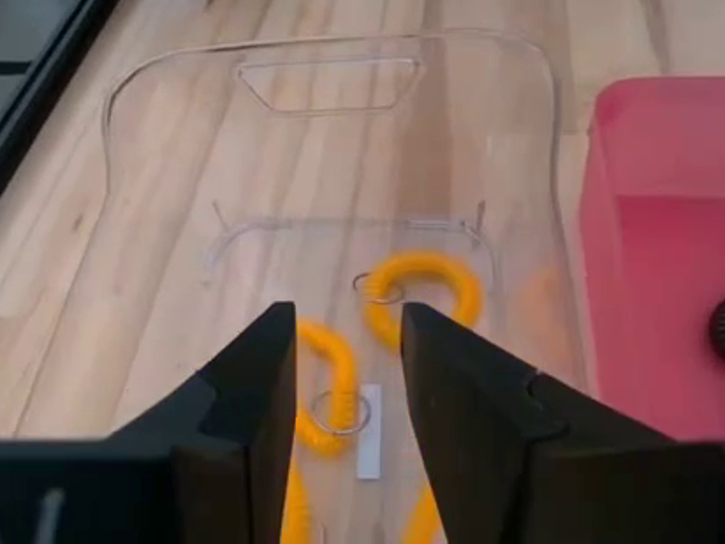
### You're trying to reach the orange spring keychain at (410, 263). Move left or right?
right

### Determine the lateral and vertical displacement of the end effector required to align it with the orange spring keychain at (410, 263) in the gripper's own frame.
4.3 centimeters to the right and 5.3 centimeters down

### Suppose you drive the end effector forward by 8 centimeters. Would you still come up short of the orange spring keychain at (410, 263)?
yes

